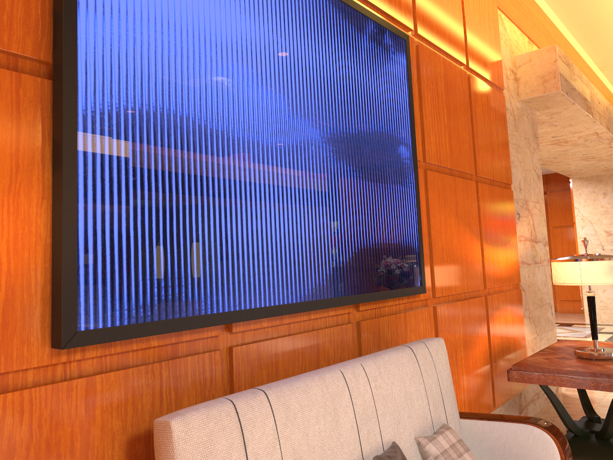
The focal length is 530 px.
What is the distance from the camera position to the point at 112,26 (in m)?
1.54

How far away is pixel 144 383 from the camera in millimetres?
1560

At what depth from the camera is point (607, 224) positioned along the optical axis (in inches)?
387

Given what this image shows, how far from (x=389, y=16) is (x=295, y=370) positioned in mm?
2024

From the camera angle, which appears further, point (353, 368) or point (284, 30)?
point (284, 30)

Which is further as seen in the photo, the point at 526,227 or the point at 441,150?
the point at 526,227

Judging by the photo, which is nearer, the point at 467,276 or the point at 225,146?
the point at 225,146

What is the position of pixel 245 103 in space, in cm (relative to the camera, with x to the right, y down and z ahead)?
(-22, -38, 193)

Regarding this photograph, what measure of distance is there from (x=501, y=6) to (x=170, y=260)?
4253 millimetres

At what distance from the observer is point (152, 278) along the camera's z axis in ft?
5.11

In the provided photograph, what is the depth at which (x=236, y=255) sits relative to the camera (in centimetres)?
182

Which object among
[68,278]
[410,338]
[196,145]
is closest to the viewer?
[68,278]

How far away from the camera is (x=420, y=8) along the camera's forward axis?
3316mm

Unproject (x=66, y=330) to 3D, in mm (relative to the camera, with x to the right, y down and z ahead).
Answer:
(-606, 308, 1338)

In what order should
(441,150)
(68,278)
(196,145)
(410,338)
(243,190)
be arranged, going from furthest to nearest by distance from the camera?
(441,150) > (410,338) > (243,190) > (196,145) > (68,278)

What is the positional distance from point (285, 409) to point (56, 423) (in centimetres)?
64

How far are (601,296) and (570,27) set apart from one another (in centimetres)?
538

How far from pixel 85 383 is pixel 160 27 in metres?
1.07

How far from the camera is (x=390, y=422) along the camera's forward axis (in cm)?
201

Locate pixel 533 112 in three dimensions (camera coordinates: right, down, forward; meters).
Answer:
(2.24, -0.95, 5.24)

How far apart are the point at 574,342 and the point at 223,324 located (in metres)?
3.48

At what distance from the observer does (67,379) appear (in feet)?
4.62

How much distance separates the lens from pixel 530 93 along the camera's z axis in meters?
4.85
